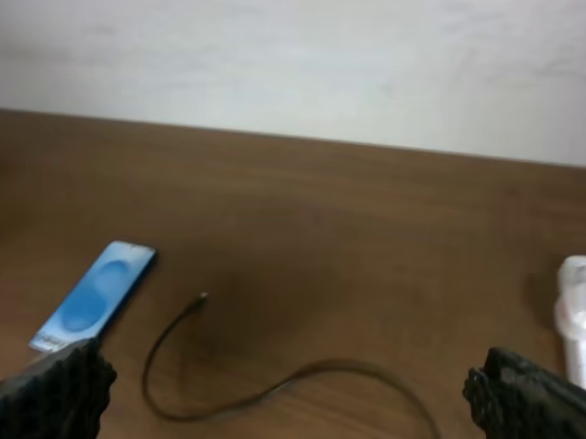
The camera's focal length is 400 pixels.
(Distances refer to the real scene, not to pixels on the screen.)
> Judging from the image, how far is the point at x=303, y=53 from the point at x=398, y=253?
approximately 0.309 metres
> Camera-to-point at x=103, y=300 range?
approximately 0.466 metres
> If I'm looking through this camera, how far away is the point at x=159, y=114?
approximately 0.732 metres
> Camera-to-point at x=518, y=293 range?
approximately 0.424 metres
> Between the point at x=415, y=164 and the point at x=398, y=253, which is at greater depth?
the point at x=415, y=164
